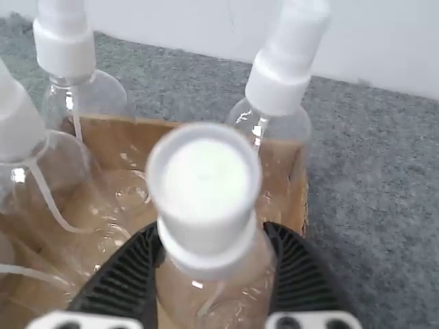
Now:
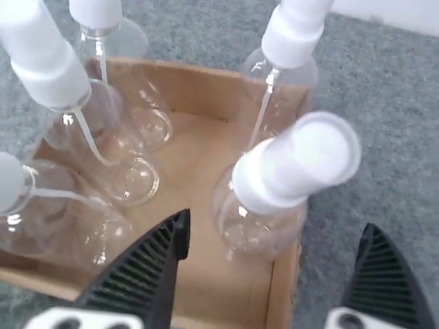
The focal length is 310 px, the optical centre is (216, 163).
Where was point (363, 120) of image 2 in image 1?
[363, 180]
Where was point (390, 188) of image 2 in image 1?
[404, 257]
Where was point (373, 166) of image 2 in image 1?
[380, 231]
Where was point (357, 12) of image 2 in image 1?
[344, 76]
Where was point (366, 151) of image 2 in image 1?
[370, 213]
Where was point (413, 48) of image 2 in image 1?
[405, 108]
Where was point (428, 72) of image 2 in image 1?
[424, 131]
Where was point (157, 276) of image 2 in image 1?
on the gripper
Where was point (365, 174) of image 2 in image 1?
[373, 240]
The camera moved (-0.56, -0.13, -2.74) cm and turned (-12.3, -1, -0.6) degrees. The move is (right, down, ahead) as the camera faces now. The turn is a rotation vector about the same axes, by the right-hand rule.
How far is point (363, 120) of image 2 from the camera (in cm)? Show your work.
In image 1: (363, 180)
Lens distortion: small
Without the rotation = (363, 180) rotated by (12.3, 1, 0.6) degrees = (372, 114)
Shift in x = 372 − 363 = 9 px, too small to triangulate
Estimated depth ≈ 30.1 cm
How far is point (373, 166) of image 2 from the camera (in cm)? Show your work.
In image 1: (380, 231)
Lens distortion: small
Without the rotation = (380, 231) rotated by (12.3, 1, 0.6) degrees = (383, 165)
Shift in x = 383 − 373 = 10 px
Pixels from centre = 383 − 216 = 167 px
Depth = (focal length × move right − pixels from centre × move ahead) ÷ shift = (310 × (-0.56) − 167 × (-2.74)) ÷ 10 = (-173.6 − (-457.58)) ÷ 10 = 283.98 ÷ 10 = 28.4 cm
